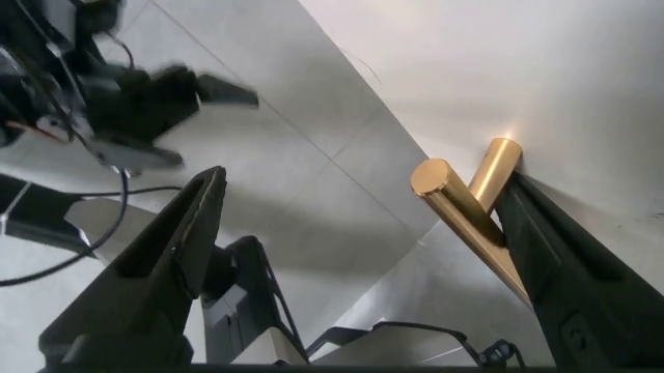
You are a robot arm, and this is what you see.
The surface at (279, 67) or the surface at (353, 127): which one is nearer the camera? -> the surface at (279, 67)
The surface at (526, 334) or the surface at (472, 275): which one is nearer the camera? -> the surface at (526, 334)
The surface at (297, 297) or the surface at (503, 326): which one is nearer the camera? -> the surface at (503, 326)
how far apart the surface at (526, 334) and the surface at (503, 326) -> around 42 mm
